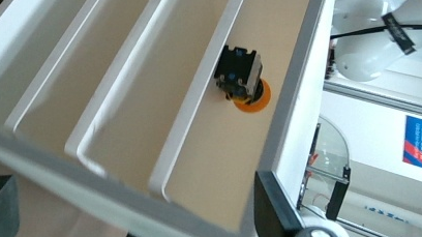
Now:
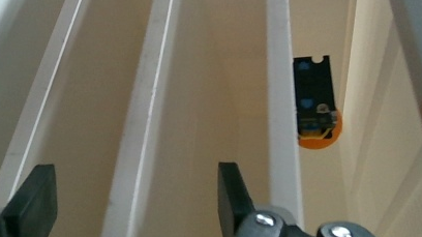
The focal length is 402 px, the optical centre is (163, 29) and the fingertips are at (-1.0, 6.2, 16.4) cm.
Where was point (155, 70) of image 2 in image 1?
[142, 32]
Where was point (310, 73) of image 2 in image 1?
[242, 59]
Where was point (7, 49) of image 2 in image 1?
out of view
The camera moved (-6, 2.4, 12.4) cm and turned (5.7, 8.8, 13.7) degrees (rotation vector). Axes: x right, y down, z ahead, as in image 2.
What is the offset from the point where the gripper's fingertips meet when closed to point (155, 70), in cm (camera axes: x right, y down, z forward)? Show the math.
Same point in image 1: (142, 32)
Lens distortion: small
Without the rotation = (142, 32) rotated by (-5.7, -8.8, -13.7) degrees = (86, 85)
Disparity in x = 86 - 155 = -69 px
Pixels from centre = 86 - 163 = -77 px
Depth = (focal length × move right - pixels from centre × move ahead) / disparity = (402 × (-6) - (-77) × 12.4) / (-69) = (-2412 - (-954.8)) / (-69) = -1457.2 / (-69) = 21.1 cm
Right of the camera = (x - centre x) × depth / focal length = (155 - 163) × 21.1 / 402 = -0.4 cm
Down from the camera = (y - centre y) × depth / focal length = (70 - 29) × 21.1 / 402 = 2.2 cm
From the fingertips = (right, down, depth) - fingertips = (-0.4, 2.2, 21.1) - (-1.0, 6.2, 16.4) = (0.6, -4.0, 4.7) cm
Between the fingers? no
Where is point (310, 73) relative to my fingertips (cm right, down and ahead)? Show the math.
Same point in image 1: (242, 59)
Lens distortion: small
Without the rotation = (242, 59) rotated by (-5.7, -8.8, -13.7) degrees = (190, 86)
Disparity in x = 190 - 310 = -120 px
Pixels from centre = 190 - 163 = 27 px
Depth = (focal length × move right - pixels from centre × move ahead) / disparity = (402 × (-6) - 27 × 12.4) / (-120) = (-2412 - 334.8) / (-120) = -2746.8 / (-120) = 22.9 cm
Right of the camera = (x - centre x) × depth / focal length = (310 - 163) × 22.9 / 402 = 8.4 cm
Down from the camera = (y - centre y) × depth / focal length = (73 - 29) × 22.9 / 402 = 2.5 cm
From the fingertips = (right, down, depth) - fingertips = (8.4, 2.5, 22.9) - (-1.0, 6.2, 16.4) = (9.4, -3.7, 6.5) cm
Between the fingers? no
